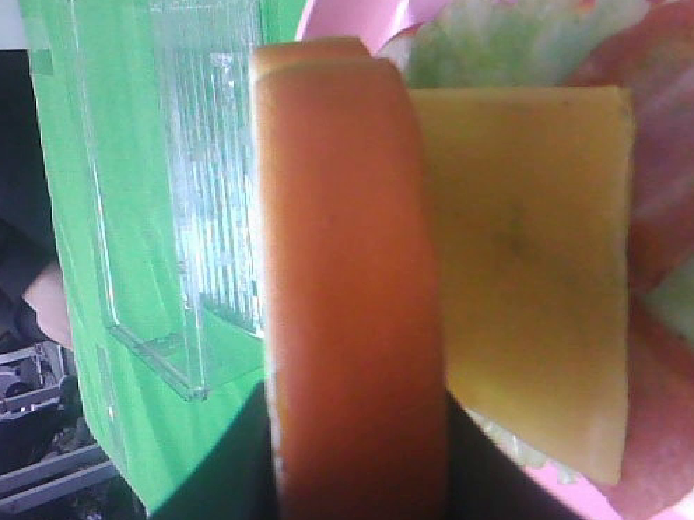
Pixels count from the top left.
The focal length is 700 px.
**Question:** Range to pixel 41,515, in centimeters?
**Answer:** Around 285.0 cm

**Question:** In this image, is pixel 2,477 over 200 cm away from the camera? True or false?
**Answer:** True

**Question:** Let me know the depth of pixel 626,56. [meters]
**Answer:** Around 0.132 m

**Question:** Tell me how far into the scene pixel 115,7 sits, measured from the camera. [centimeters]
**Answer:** Around 40.1 cm

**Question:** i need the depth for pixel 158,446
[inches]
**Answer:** Around 20.5 in

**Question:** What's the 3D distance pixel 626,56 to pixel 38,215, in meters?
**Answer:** Around 0.749 m

